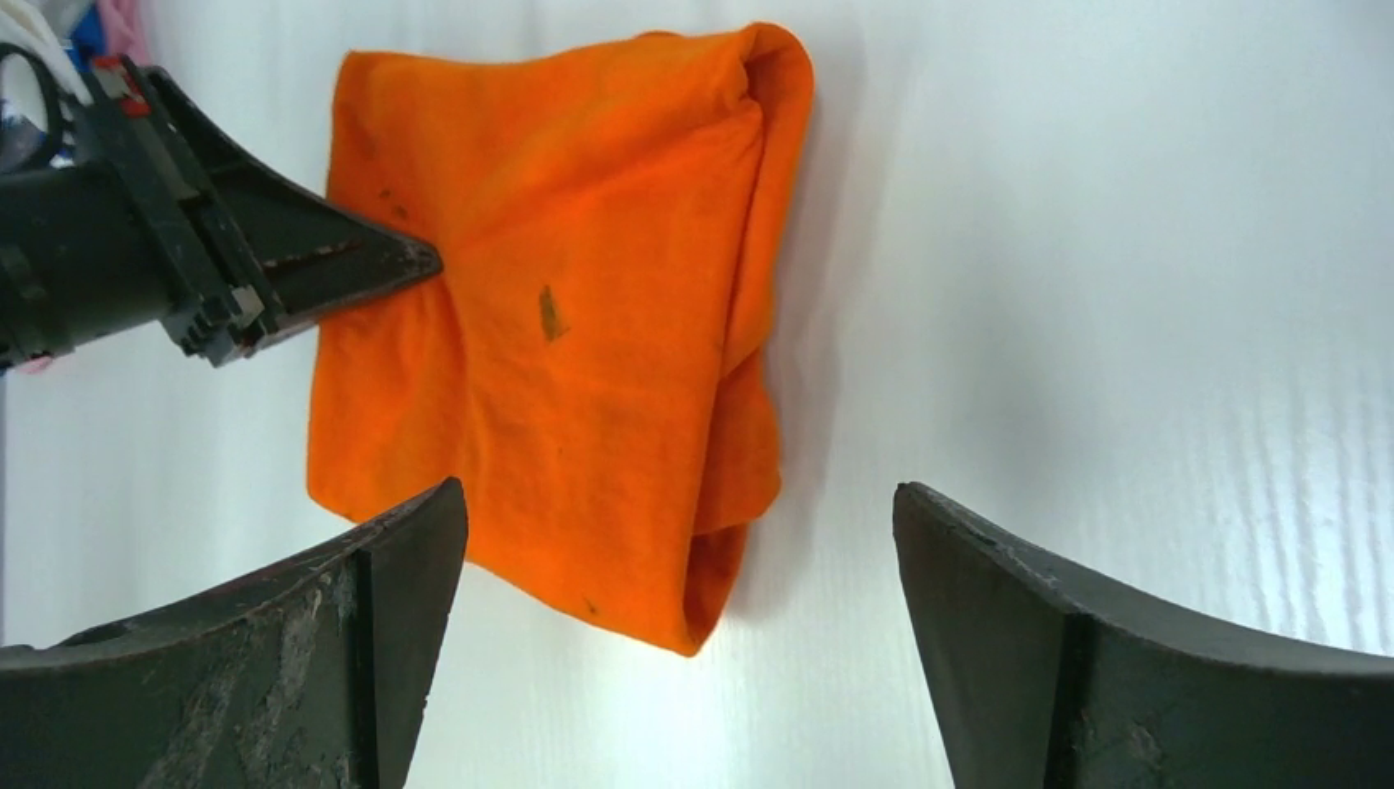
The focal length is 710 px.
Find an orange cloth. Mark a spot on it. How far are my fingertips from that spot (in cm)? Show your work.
Where the fingertips would meet: at (678, 497), depth ≈ 14.9 cm
Orange cloth: at (549, 377), depth ≈ 26.5 cm
Ahead = object depth − fingertip depth = 26.5 − 14.9 = 11.6 cm
Right of the fingertips ≈ -5.1 cm
Down from the fingertips ≈ -2.9 cm
Distance = √(ahead² + right² + down²) = √(11.6² + (-5.1)² + (-2.9)²) = 13.0 cm
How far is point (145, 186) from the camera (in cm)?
23.0
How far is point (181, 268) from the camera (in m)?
0.233
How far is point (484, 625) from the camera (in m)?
0.310
